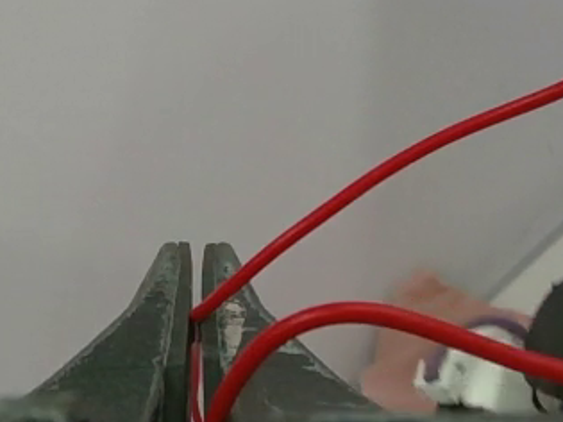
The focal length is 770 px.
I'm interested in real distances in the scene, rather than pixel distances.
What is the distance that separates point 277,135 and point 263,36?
100mm

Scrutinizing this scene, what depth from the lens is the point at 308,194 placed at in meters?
0.816

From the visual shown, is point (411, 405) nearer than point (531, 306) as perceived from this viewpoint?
Yes

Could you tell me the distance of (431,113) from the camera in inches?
34.41

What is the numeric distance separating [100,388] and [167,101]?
0.652m

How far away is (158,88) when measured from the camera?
27.84 inches

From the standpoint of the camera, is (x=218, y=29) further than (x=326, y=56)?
No

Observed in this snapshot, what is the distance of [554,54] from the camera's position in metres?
0.946

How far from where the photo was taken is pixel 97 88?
0.678 metres

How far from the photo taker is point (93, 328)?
2.393 feet

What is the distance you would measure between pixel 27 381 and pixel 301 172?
0.338 metres

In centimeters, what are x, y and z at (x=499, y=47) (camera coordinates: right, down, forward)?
(24.8, -18.9, 90.2)

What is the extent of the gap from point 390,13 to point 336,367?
1.287 ft

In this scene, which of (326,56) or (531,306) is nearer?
(326,56)

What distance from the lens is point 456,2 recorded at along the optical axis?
857mm

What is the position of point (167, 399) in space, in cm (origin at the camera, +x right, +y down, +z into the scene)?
(-1.2, 1.9, 7.8)

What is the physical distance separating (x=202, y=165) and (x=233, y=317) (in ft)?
2.133

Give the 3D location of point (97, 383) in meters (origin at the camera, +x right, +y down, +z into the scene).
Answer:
(-0.020, 0.018, 0.081)

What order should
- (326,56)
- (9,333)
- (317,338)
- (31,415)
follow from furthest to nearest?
1. (317,338)
2. (326,56)
3. (9,333)
4. (31,415)

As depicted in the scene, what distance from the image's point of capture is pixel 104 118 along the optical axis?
0.688 m

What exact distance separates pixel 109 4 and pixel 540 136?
0.560 metres

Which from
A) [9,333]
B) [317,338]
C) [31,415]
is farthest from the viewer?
[317,338]

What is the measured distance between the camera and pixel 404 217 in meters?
0.887
